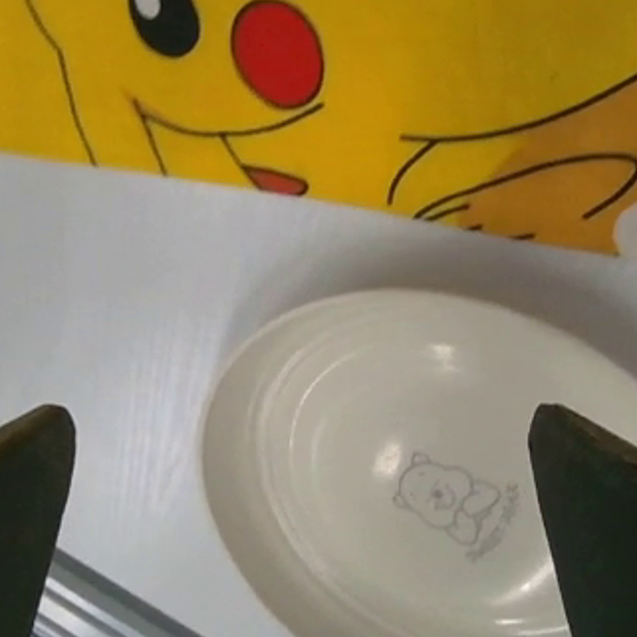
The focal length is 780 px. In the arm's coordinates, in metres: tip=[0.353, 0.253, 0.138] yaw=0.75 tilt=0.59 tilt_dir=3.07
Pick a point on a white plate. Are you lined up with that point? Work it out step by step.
White plate: pixel (370, 493)
Going straight down, the gripper lands at: (457, 230)
Offset right in the image: about -0.028 m
Offset up in the image: about -0.119 m
Image right, in the arm's axes = (cos(yaw), sin(yaw)) = (cos(0.75), sin(0.75)) = (0.732, 0.682)
Image up, in the arm's axes = (-sin(yaw), cos(yaw)) = (-0.682, 0.732)
Move = offset right * image right + offset up * image up = -0.028 * (0.732, 0.682) + (-0.119) * (-0.682, 0.732) = (0.061, -0.106) m
Goal = tip + move = (0.353, 0.253) + (0.061, -0.106) = (0.414, 0.147) m
Length of the move = sqrt(0.061^2 + (-0.106)^2) = 0.122 m
Lined up (within 0.02 m)? 0.122 >= 0.02, so no
